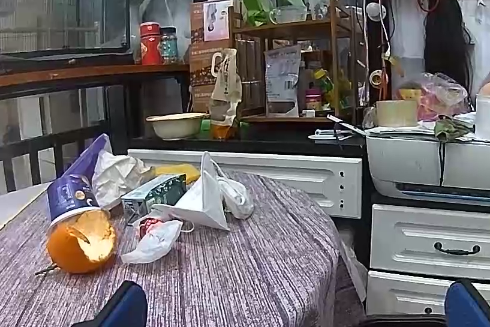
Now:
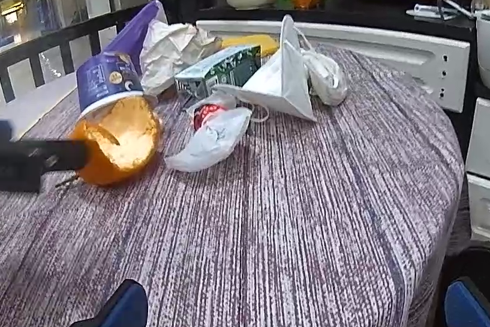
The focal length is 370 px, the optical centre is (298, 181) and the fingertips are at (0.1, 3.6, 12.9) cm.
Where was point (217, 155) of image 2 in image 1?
[160, 251]
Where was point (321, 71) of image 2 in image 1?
[232, 193]
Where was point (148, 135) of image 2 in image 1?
[107, 238]
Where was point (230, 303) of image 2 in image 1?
out of view
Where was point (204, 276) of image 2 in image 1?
[158, 324]
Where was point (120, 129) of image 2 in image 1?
[87, 233]
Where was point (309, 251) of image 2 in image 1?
[225, 307]
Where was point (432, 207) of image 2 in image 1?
[310, 277]
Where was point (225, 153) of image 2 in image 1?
[165, 250]
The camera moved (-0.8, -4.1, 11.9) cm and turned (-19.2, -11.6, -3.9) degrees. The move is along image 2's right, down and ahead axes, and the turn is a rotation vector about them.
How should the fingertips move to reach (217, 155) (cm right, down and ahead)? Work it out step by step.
In image 1: (160, 251)
Lens distortion: too large to triangulate
Depth by eye ≈ 26.9 cm
Right of the camera = (x - centre x) × depth / focal length = (217 - 298) × 26.9 / 370 = -5.9 cm
Down from the camera = (y - centre y) × depth / focal length = (155 - 181) × 26.9 / 370 = -1.9 cm
Offset = (right, down, depth) - fingertips = (-5.9, -1.9, 26.9) - (0.1, 3.6, 12.9) = (-6.0, -5.5, 14.0) cm
Between the fingers? no
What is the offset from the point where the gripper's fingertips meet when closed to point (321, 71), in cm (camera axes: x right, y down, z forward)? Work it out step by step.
In image 1: (232, 193)
Lens distortion: too large to triangulate
Depth by eye ≈ 35.4 cm
Right of the camera ≈ 2.3 cm
Down from the camera ≈ -10.9 cm
Offset = (right, down, depth) - fingertips = (2.3, -10.9, 35.4) - (0.1, 3.6, 12.9) = (2.2, -14.5, 22.5) cm
Between the fingers? no
